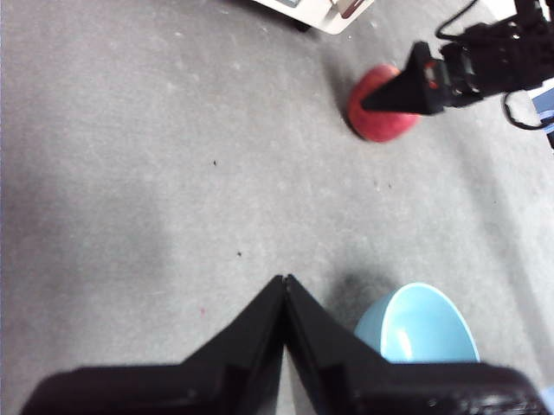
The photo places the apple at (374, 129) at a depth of 410 millimetres.
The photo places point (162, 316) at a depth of 238 millimetres.
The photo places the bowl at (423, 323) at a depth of 349 millimetres.
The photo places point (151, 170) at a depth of 267 millimetres.
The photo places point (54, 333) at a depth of 202 millimetres.
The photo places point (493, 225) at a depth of 559 millimetres.
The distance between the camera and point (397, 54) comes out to 561 millimetres.
